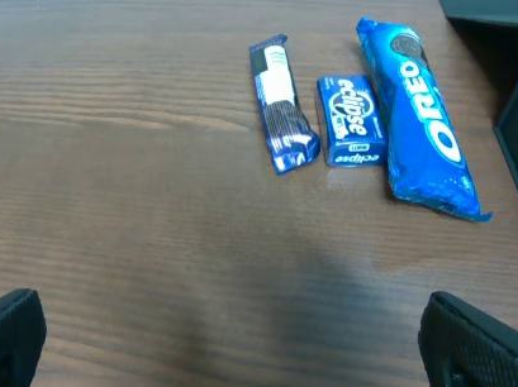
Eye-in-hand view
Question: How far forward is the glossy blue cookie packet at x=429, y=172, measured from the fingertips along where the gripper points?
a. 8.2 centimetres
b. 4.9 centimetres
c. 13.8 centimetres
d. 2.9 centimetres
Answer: c

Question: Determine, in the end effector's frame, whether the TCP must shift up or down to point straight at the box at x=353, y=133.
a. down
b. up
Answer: a

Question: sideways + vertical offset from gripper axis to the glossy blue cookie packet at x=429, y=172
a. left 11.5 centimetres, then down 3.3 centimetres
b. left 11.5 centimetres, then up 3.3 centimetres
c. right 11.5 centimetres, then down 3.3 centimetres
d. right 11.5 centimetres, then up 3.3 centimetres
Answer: c

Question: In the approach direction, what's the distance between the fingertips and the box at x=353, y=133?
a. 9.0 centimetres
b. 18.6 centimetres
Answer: b

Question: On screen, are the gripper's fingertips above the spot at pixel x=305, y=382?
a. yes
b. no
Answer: a

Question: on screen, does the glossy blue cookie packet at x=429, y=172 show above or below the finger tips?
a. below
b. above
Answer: b

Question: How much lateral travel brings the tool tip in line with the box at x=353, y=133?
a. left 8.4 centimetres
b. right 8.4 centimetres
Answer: b

